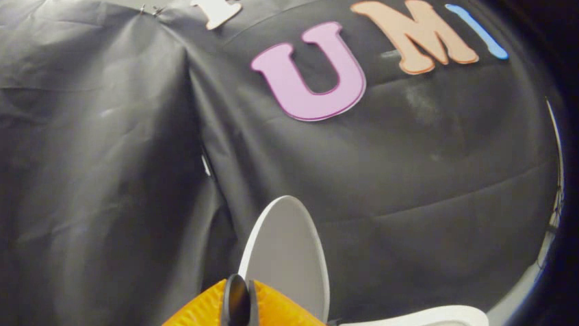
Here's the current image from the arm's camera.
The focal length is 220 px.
The spot at pixel (118, 176) from the spot at pixel (122, 291), distance, in millimeters? A rough figure will do. Leave out the unit.

275

The spot at pixel (342, 179) from the spot at pixel (197, 136), distance, in millimeters? A rough figure will do. Leave out the unit.

442

The spot at pixel (155, 240) from the spot at pixel (60, 213), distance, in millimeters? A rough figure will do. Leave out the unit.

214

